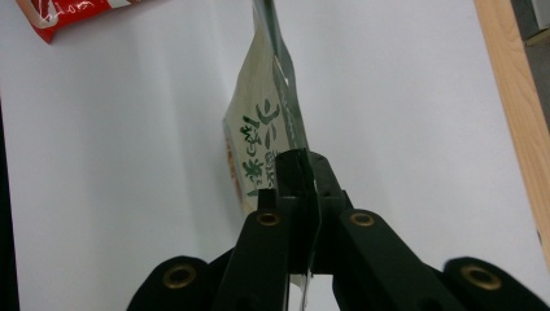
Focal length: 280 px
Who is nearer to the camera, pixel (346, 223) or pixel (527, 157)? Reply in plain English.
Comparing pixel (346, 223) and pixel (527, 157), the smaller distance from the camera belongs to pixel (346, 223).
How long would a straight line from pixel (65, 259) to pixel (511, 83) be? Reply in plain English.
The distance from pixel (65, 259) to pixel (511, 83) is 52.4 cm.
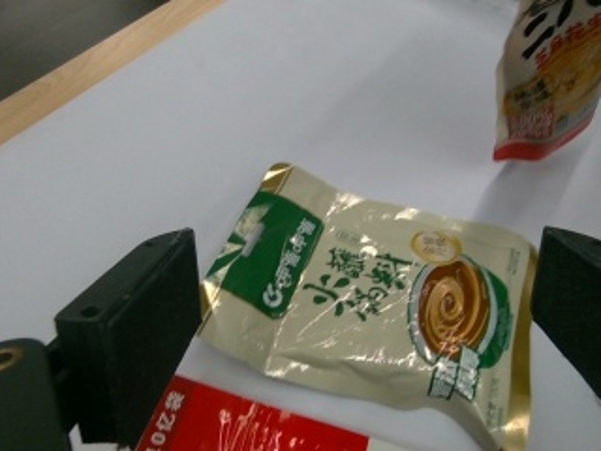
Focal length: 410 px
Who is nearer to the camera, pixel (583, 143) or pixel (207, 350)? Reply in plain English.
Comparing pixel (583, 143) and pixel (207, 350), the smaller distance from the camera belongs to pixel (207, 350).
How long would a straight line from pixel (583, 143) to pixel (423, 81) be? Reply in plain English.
The distance from pixel (583, 143) to pixel (423, 81) is 12.9 cm.
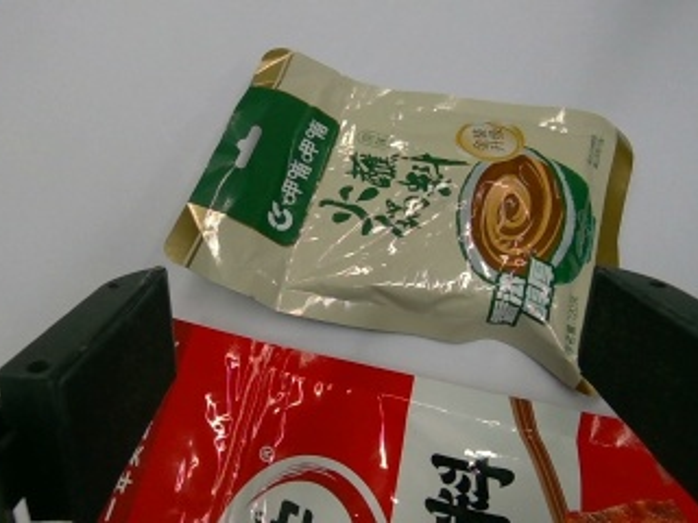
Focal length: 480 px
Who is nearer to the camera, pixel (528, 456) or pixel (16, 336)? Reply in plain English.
Comparing pixel (528, 456) and pixel (16, 336), the smaller distance from the camera belongs to pixel (528, 456).
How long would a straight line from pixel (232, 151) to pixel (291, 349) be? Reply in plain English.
The distance from pixel (232, 151) to pixel (291, 349) is 9.1 cm.
